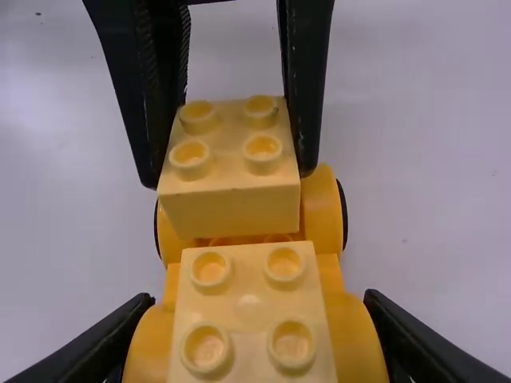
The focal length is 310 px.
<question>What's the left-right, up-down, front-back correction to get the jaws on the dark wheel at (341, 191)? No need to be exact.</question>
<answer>3 cm right, then 3 cm up, then 3 cm forward</answer>
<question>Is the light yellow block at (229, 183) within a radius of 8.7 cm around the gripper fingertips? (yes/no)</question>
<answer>yes</answer>
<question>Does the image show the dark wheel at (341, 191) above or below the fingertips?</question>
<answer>above</answer>
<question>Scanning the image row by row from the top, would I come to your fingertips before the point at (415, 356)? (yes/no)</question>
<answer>yes</answer>
